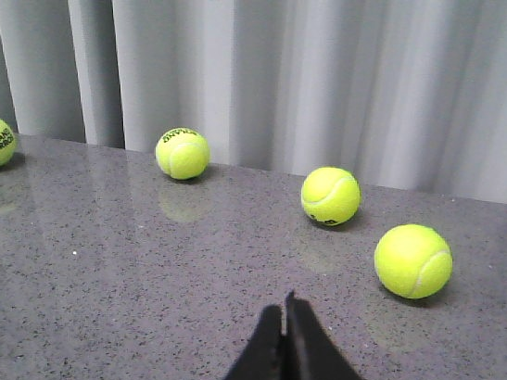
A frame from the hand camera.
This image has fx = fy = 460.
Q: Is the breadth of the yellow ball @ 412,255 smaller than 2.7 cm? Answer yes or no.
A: no
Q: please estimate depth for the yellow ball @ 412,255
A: 39 cm
